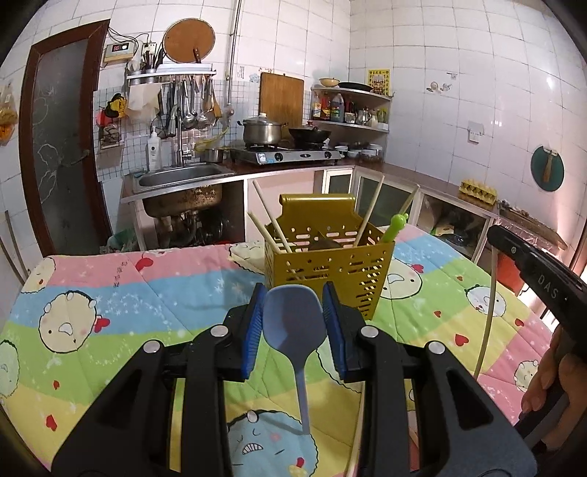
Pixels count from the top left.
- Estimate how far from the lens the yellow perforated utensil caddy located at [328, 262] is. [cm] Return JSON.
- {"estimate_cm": 24.4}
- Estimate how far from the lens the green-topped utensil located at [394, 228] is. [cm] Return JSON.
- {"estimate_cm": 24.5}
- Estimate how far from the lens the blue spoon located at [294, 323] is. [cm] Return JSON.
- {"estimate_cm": 10.5}
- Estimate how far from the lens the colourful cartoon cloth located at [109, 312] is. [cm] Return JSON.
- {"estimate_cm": 25.3}
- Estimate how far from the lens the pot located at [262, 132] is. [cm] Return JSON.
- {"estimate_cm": 125.7}
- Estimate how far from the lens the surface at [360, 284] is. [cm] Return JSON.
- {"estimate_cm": 27.6}
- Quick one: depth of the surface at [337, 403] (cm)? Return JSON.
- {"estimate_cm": 19.2}
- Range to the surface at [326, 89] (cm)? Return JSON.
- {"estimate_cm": 169.8}
